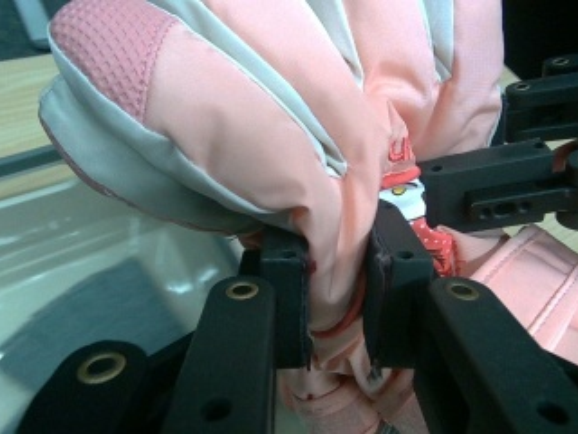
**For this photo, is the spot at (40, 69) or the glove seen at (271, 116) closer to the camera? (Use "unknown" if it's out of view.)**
the glove seen at (271, 116)

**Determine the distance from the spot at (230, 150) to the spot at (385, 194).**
46 millimeters

